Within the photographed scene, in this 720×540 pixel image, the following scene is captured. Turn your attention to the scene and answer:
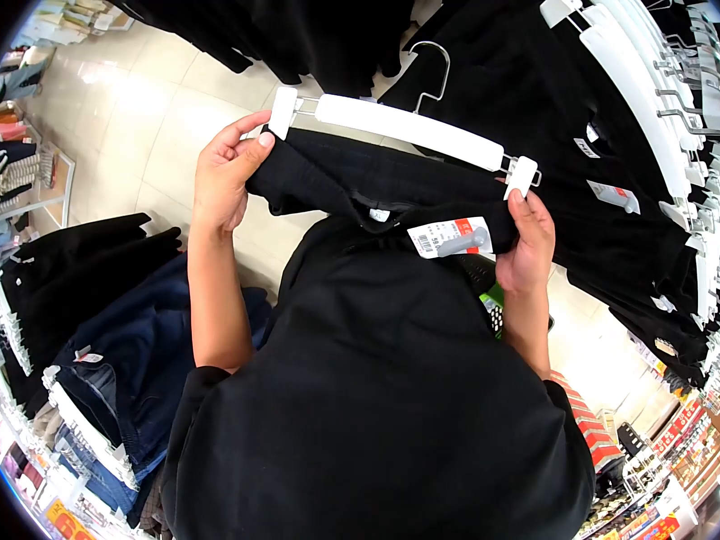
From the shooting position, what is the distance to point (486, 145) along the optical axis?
9.63 inches

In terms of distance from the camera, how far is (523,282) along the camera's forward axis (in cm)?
26.5

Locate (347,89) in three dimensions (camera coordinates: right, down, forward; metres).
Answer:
(-0.045, -0.564, 0.736)

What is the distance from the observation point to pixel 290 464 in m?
0.137

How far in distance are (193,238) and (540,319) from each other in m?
0.416

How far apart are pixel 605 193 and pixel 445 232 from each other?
0.247m

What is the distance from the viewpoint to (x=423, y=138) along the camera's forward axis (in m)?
0.251

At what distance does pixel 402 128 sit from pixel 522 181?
13.8cm

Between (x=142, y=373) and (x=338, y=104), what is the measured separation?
71.1cm

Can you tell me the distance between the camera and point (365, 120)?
252mm

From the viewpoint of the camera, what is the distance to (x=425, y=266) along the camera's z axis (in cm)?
31.1

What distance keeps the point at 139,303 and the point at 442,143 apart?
0.934 metres

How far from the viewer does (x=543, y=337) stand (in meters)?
0.299

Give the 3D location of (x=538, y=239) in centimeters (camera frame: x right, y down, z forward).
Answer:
(17.9, -3.0, 23.7)

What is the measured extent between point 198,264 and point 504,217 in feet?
1.106

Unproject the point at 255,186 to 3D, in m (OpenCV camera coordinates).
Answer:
(-0.115, -0.090, 0.277)

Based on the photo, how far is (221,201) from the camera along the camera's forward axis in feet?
0.814

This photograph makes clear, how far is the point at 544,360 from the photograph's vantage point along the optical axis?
1.016ft
